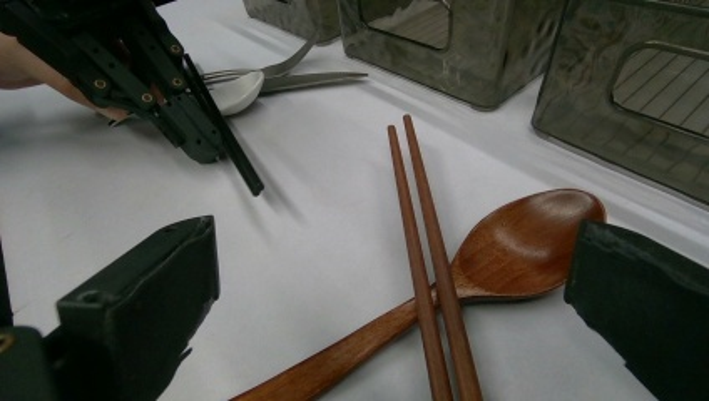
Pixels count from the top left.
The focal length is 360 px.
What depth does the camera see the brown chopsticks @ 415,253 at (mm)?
146 millimetres.
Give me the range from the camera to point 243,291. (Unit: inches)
The depth is 6.5 inches.
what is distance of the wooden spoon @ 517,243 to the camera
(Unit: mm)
148 millimetres or so.
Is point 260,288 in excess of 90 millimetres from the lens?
yes
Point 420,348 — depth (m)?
I'd say 0.138 metres.
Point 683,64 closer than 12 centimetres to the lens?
no
